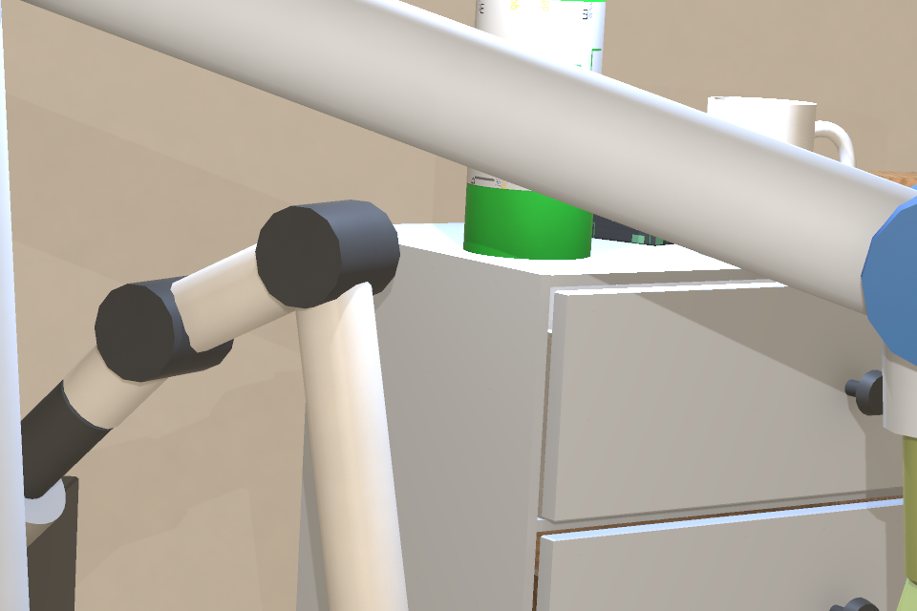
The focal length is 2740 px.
How much distance separates the camera from the surface at (729, 331) (meters)? Roughly is fine. Just the number.
Answer:
1.6
How much distance separates the camera from the surface at (545, 76) (meters)? Roughly is fine. Just the number.
Answer:
1.2
How much distance separates the camera from the surface at (420, 166) (meters)? Roughly is fine. Just the number.
Answer:
4.5
